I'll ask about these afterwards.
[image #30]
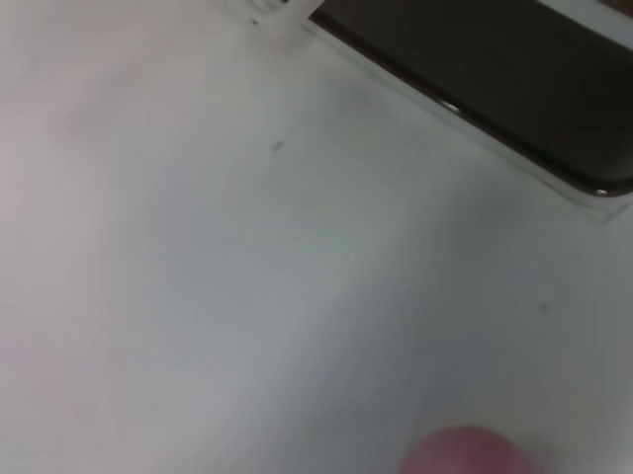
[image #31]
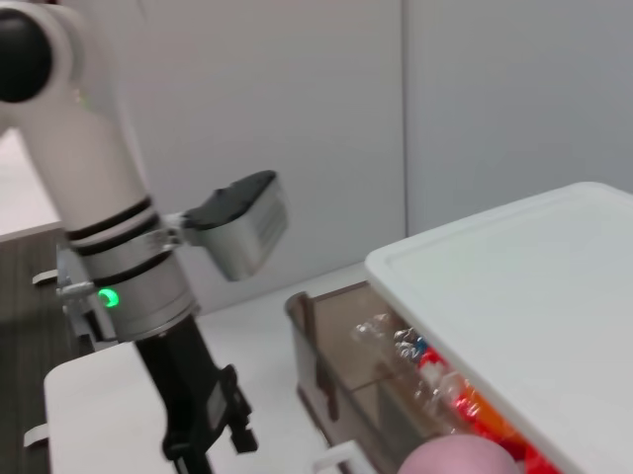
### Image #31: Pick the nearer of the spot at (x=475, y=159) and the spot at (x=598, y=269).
The spot at (x=598, y=269).

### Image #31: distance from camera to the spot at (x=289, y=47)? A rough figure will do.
Approx. 80 cm.

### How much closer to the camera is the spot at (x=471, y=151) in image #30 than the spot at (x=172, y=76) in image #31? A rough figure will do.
50 cm.

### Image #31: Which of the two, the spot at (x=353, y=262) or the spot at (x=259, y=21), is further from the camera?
The spot at (x=353, y=262).

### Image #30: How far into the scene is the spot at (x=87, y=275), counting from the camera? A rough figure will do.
Approx. 27 cm.

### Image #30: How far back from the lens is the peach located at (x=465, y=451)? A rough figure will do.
Approx. 22 cm.

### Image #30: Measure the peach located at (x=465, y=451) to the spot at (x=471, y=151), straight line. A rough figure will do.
Approx. 12 cm.

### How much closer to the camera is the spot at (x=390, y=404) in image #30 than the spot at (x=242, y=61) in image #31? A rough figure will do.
55 cm.

